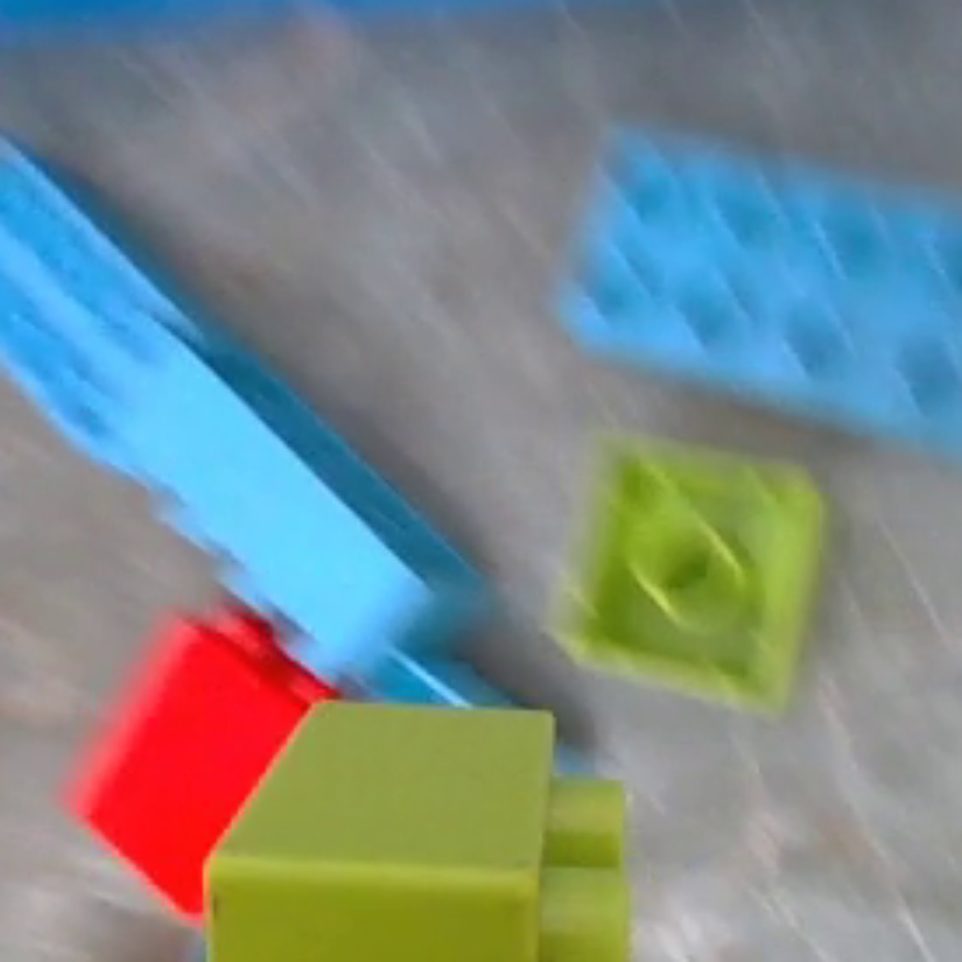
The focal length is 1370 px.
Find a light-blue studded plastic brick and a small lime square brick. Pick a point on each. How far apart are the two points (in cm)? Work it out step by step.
Light-blue studded plastic brick: pixel (865, 306), depth ≈ 19.5 cm
Small lime square brick: pixel (701, 564), depth ≈ 20.3 cm
Offset in the image plane ≈ 4.3 cm
Depth offset = 20.3 − 19.5 = 0.8 cm
Straight-line distance = √(offset in the image plane² + depth offset²) = √(4.3² + 0.8²) = 4.4 cm
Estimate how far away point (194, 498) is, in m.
0.222
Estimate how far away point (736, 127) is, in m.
0.224
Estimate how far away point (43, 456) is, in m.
0.274
